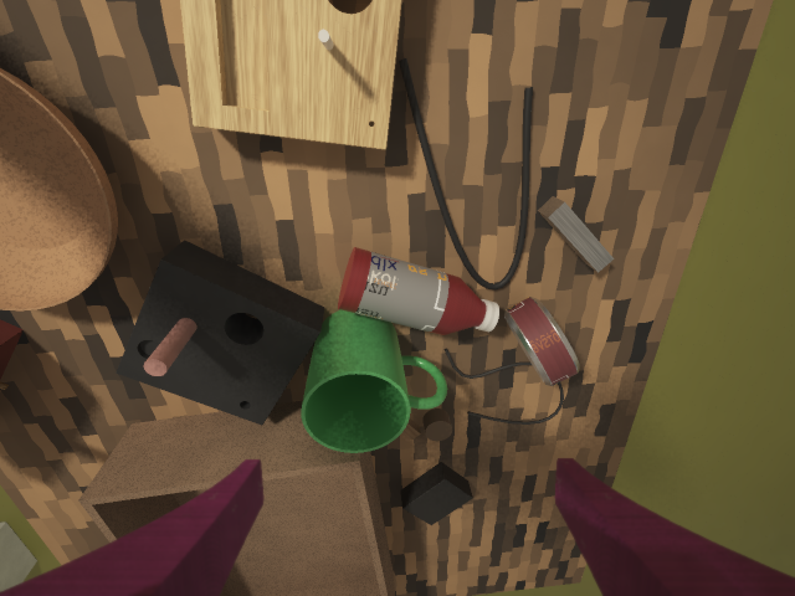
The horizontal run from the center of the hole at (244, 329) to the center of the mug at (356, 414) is 0.110 meters.
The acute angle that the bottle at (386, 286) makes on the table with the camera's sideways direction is 19°.
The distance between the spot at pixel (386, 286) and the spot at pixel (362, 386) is 0.139 meters.
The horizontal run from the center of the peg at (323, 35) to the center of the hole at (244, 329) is 0.232 meters.
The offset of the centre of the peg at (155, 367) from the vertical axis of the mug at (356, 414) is 0.155 meters.
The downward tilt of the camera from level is 62°.
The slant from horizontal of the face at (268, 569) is 0°.
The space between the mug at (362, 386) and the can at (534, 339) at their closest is 0.080 meters.
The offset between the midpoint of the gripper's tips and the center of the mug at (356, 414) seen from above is 0.140 meters.
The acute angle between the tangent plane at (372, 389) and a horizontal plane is 89°.
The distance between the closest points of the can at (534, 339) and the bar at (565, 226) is 0.057 meters.
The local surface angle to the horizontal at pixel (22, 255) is 29°.
